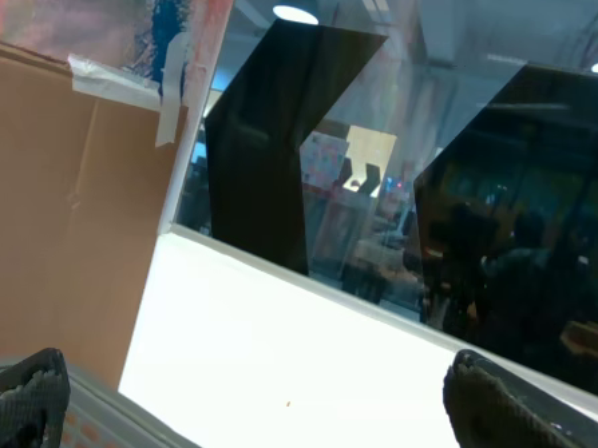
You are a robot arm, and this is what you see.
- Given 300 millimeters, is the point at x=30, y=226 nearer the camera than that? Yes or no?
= No.
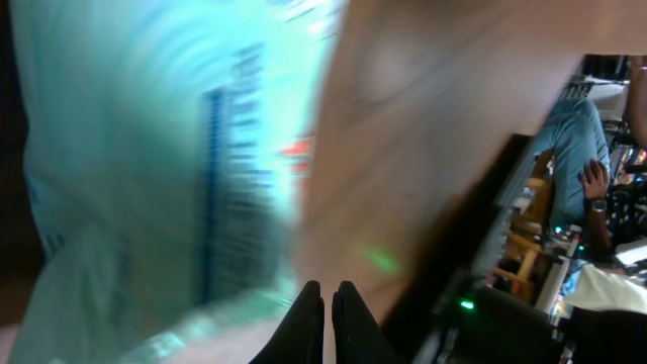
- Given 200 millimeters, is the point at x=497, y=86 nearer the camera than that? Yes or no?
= No.
